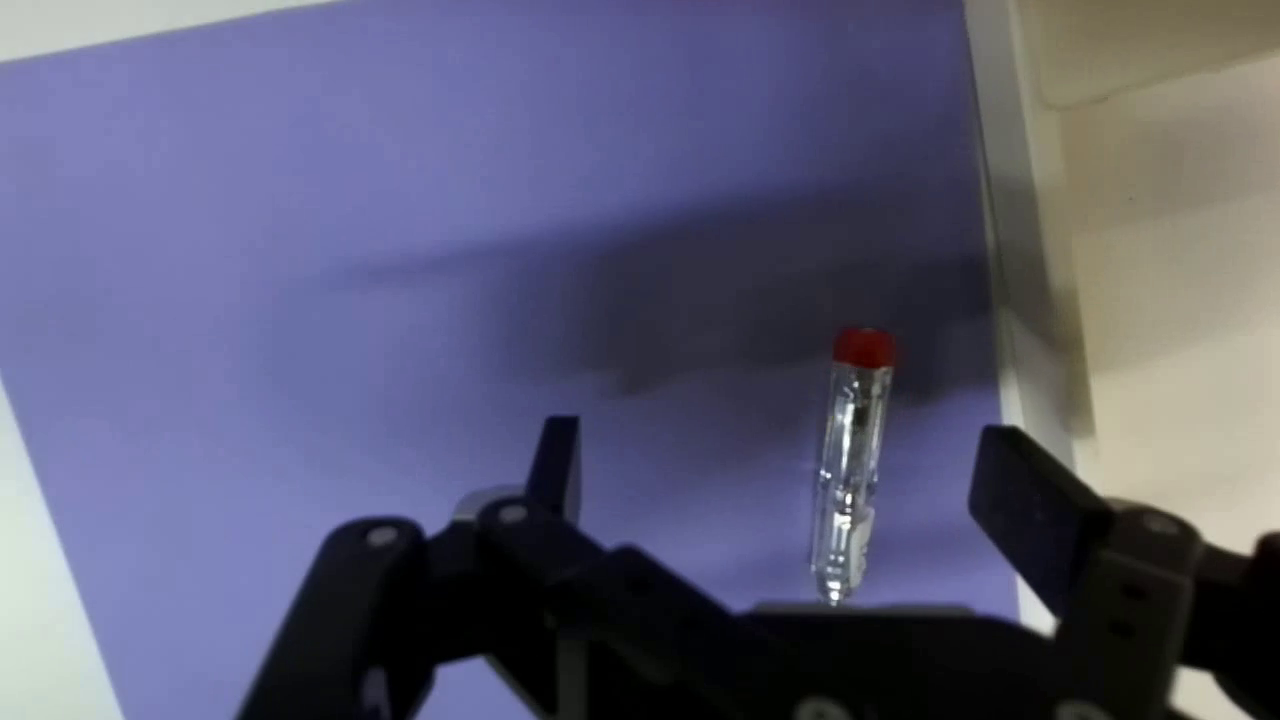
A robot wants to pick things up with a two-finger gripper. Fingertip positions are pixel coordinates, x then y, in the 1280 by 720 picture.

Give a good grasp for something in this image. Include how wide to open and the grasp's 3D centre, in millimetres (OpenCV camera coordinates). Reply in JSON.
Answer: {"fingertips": [[789, 503], [896, 503]], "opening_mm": 30, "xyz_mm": [55, 39, 204]}

